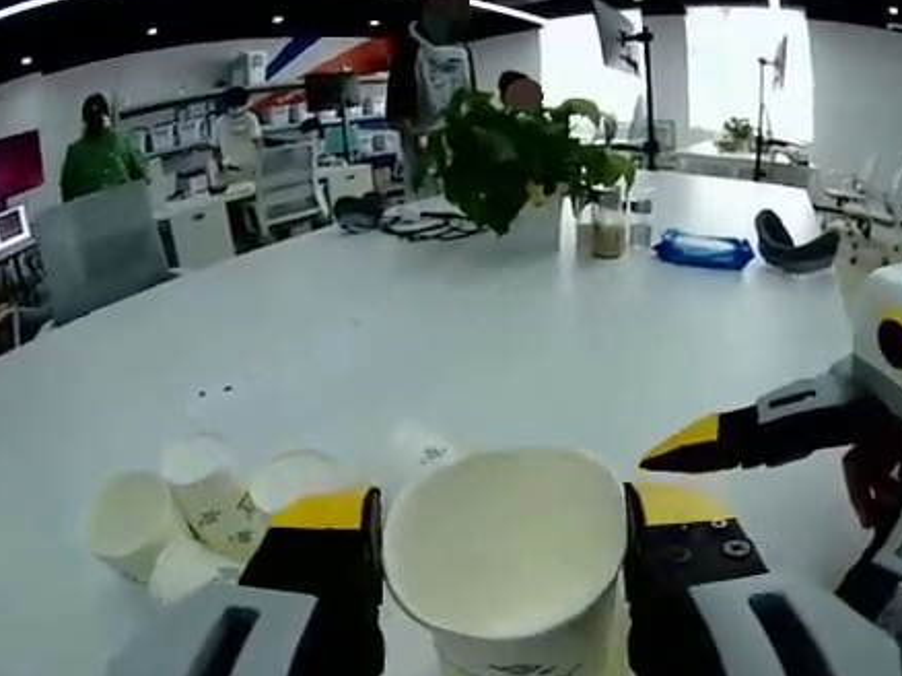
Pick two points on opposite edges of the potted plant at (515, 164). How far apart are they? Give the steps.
Actual span: about 37.4 cm
Endpoints: (426, 157), (633, 174)
Span in the image = sqrt((633 - 426)^2 + (174 - 157)^2) = 208 px
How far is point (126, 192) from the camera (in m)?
0.993
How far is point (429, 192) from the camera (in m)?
1.567
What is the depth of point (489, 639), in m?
0.068
